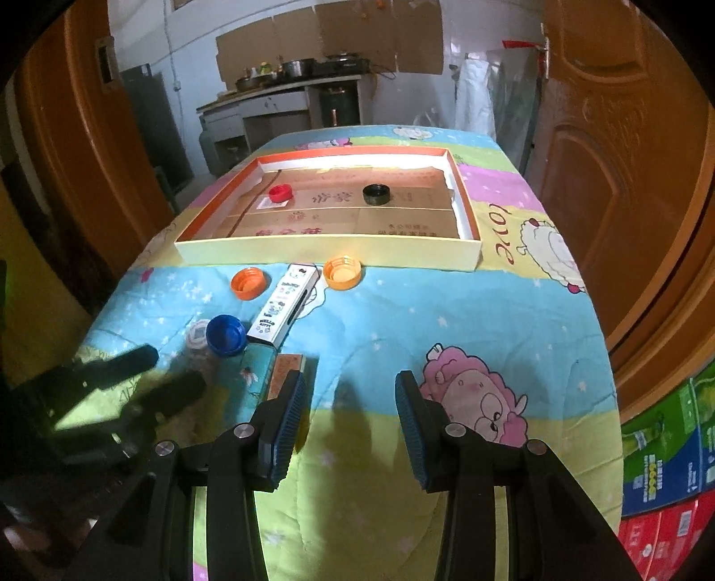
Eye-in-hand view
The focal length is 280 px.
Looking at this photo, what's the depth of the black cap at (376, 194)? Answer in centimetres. I'd estimate 28.3 cm.
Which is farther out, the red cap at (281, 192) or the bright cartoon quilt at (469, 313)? The red cap, it's more distant.
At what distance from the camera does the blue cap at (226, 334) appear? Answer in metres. It's about 0.191 m away.
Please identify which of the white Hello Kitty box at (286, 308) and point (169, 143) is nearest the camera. Looks like the white Hello Kitty box at (286, 308).
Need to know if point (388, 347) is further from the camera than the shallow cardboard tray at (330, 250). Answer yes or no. no
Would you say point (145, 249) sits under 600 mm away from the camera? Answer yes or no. yes
